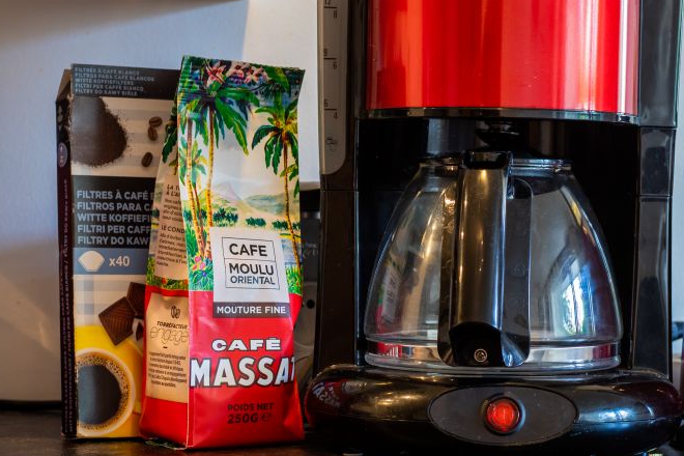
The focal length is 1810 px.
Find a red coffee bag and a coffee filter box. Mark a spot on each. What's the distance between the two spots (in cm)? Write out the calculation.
Red coffee bag: at (226, 262), depth ≈ 109.0 cm
Coffee filter box: at (107, 236), depth ≈ 112.5 cm
Gap in the image plane ≈ 7.9 cm
Depth gap = 112.5 − 109.0 = 3.5 cm
Straight-line distance = √(gap in the image plane² + depth gap²) = √(7.9² + 3.5²) = 8.6 cm
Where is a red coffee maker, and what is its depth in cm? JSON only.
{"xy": [496, 167], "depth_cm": 101.1}
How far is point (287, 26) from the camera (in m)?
1.30
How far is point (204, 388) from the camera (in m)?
1.07
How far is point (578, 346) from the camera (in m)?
1.06
